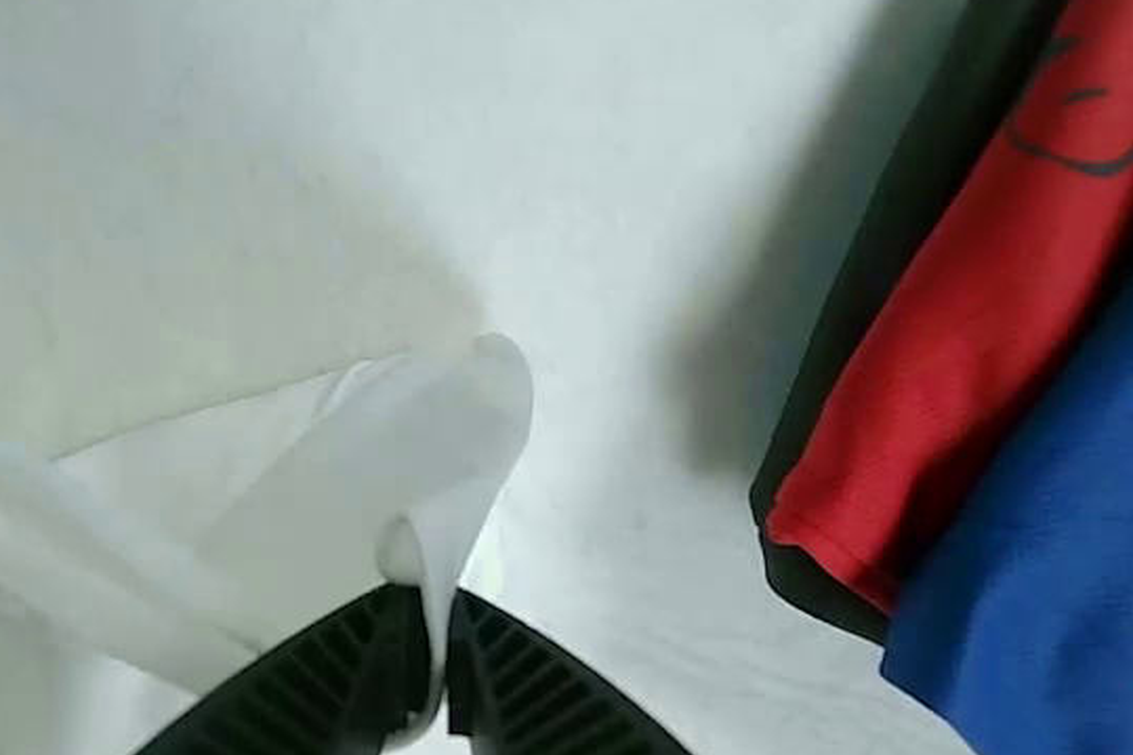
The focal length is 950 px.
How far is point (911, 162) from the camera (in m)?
0.194
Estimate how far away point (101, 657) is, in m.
0.173
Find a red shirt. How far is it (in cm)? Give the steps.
Pixel: (978, 322)
Edge pixels: (927, 241), (1078, 333)
Size in the image = √((1078 − 927)² + (333 − 241)²) = 177 px
Physical size ≈ 3.1 cm
Distance from the camera = focal length × physical size / size in the image = 950 × 3.1 / 177 = 16.6 cm
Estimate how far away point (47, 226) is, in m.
0.215
